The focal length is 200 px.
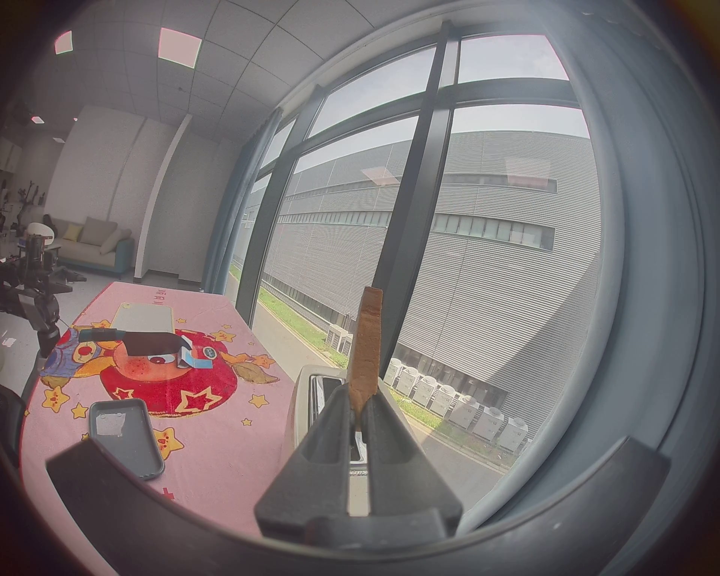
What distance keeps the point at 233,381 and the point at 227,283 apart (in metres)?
2.113

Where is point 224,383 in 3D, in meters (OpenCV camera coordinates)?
(-0.298, 0.210, 0.345)

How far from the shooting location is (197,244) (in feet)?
8.856

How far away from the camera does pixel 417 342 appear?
60.1 centimetres

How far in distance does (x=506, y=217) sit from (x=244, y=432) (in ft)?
2.589

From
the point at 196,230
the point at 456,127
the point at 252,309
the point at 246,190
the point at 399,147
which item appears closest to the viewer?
the point at 456,127

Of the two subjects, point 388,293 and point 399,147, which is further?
point 399,147

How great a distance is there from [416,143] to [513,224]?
17.25 inches

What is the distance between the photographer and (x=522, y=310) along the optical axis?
0.409 meters

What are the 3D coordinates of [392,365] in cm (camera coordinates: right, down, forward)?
(11.1, 26.9, 64.1)

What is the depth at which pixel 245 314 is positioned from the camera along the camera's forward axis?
1.610 m

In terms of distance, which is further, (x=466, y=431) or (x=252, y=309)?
(x=252, y=309)

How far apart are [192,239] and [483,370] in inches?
157.15

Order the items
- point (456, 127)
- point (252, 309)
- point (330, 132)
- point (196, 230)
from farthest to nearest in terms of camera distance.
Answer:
1. point (196, 230)
2. point (252, 309)
3. point (330, 132)
4. point (456, 127)

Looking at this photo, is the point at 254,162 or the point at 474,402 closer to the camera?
the point at 474,402

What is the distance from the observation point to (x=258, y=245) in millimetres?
1570

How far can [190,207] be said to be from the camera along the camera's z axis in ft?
8.078

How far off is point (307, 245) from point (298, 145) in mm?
1134

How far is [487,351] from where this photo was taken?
45.6cm

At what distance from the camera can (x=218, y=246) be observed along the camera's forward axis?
1.930 m

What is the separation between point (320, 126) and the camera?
145.5cm

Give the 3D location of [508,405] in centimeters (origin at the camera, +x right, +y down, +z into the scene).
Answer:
(39.7, 31.6, 39.2)

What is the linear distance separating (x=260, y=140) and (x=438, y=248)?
257.1cm
